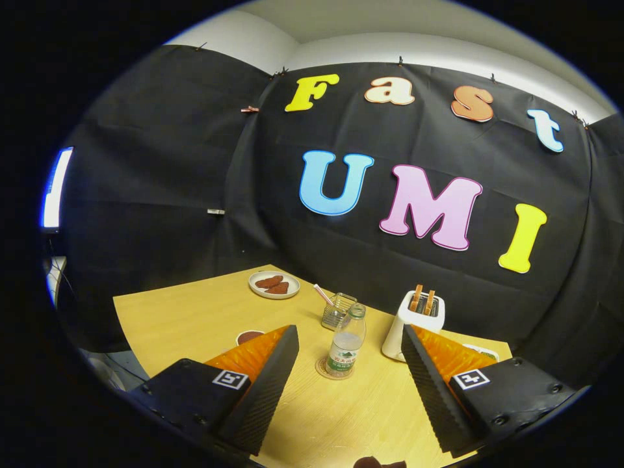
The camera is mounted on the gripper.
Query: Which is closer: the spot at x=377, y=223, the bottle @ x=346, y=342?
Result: bottle @ x=346, y=342
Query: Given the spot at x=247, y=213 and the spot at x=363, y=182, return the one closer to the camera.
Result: spot at x=363, y=182
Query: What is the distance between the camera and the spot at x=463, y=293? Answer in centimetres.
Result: 61.9
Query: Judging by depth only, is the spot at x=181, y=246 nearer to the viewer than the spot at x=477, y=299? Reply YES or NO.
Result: NO
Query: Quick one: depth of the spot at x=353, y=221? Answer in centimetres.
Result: 83.3
